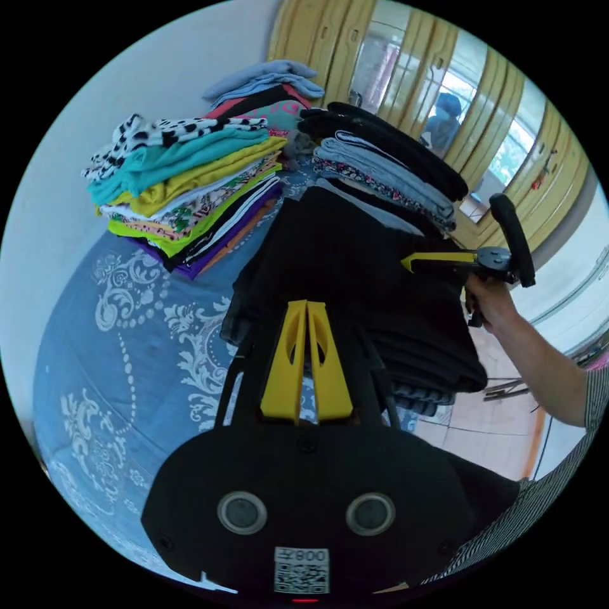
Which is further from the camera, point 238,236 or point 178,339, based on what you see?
point 238,236

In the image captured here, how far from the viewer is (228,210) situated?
0.34 meters

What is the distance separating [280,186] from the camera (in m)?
0.43

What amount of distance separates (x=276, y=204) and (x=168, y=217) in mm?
363

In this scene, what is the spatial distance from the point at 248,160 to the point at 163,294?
34.8 centimetres

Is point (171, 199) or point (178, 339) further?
point (178, 339)

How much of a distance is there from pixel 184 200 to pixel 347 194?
45.0 centimetres

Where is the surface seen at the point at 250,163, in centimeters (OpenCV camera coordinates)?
(-12.3, -32.2, 30.1)

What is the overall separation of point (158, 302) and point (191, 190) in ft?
0.83

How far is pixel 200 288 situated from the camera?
1.144 ft

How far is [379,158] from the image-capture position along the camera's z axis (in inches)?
13.68

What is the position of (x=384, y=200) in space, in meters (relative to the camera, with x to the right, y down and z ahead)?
(0.229, -0.320, 0.432)

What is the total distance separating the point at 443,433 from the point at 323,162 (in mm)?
1621

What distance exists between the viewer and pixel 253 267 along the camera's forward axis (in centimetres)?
24.9

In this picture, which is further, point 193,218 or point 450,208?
point 450,208

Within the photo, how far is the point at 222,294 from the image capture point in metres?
0.35

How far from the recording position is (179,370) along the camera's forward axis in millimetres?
274

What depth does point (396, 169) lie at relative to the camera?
1.144 ft

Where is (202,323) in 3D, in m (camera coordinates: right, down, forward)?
(-0.205, 0.024, 0.318)

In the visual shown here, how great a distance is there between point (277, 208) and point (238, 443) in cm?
57.0

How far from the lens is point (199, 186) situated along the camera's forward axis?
0.22 m

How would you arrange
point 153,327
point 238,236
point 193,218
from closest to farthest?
1. point 193,218
2. point 153,327
3. point 238,236

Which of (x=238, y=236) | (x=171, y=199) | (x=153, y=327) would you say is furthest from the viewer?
(x=238, y=236)
